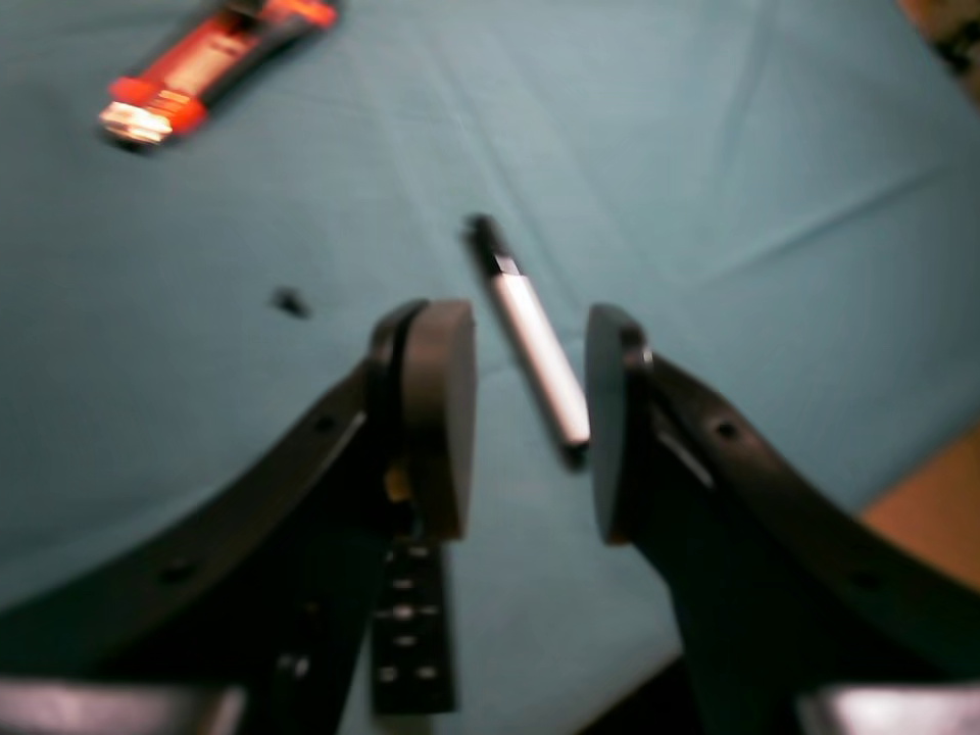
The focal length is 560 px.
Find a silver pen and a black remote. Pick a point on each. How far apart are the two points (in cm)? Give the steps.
Silver pen: at (534, 356), depth: about 31.9 cm
Black remote: at (406, 634), depth: about 23.5 cm
Difference in the image plane: about 13.1 cm
Depth difference = 31.9 - 23.5 = 8.4 cm
Total distance = sqrt(difference in the image plane^2 + depth difference^2) = sqrt(13.1^2 + 8.4^2) = 15.6 cm
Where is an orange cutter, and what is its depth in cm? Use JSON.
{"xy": [207, 63], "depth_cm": 31.0}
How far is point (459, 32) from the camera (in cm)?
40.5
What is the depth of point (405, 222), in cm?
33.0
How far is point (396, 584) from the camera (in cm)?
24.2
